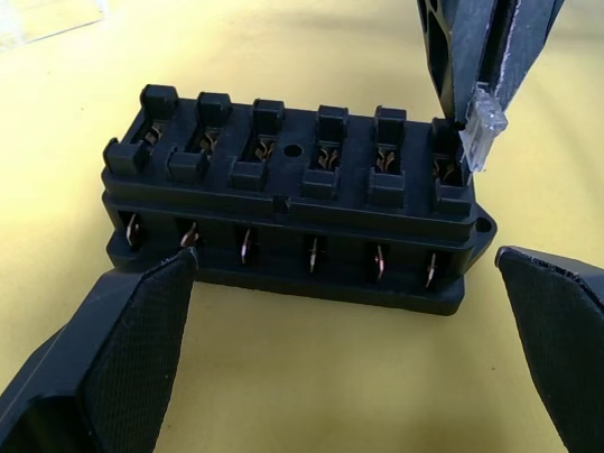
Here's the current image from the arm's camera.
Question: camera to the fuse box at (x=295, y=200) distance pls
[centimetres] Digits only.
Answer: 10.4

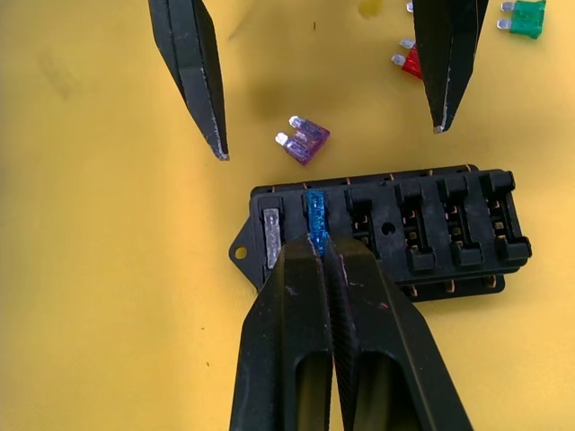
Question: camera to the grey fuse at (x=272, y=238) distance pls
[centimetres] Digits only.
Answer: 11.5

